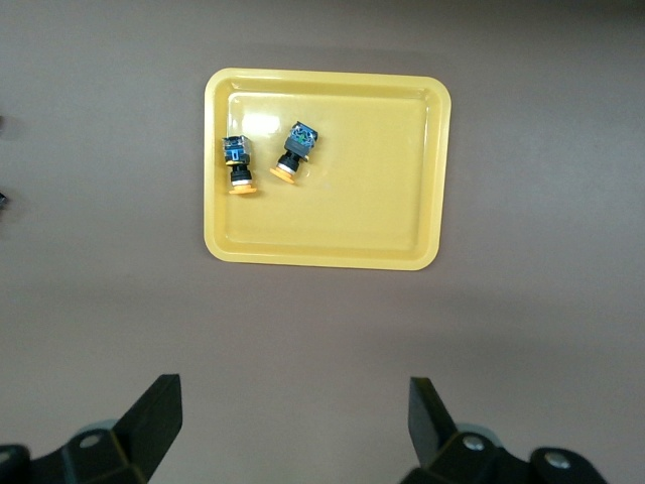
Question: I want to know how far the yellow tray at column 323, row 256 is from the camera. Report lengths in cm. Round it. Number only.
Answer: 56

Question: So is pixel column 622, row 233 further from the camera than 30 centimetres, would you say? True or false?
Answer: true

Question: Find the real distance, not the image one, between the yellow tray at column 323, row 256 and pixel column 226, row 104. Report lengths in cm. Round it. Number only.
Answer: 26

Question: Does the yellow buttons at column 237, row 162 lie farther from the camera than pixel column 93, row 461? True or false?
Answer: true

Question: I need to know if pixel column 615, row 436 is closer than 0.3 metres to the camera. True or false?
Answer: false

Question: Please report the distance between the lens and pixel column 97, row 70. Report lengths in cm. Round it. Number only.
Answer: 55

